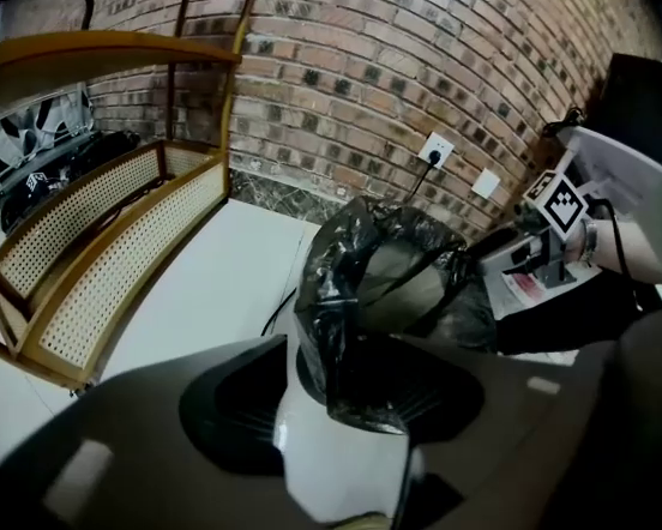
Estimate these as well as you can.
Between the spot at [188, 297] and the spot at [202, 232], what's closest to the camera? -> The closer one is the spot at [188, 297].
Please verify whether the lens is less than 30 centimeters from the spot at [305, 253]. -> No.
i need the depth for the spot at [286, 266] -> It's about 49.7 centimeters away.
How much distance separates the camera from the spot at [301, 124]? -> Around 43.1 centimeters.
depth from camera for the spot at [320, 130] -> I'd say 44.2 centimeters.
What distance separates the spot at [476, 162] from the camera? -> Looks like 44.6 centimeters.
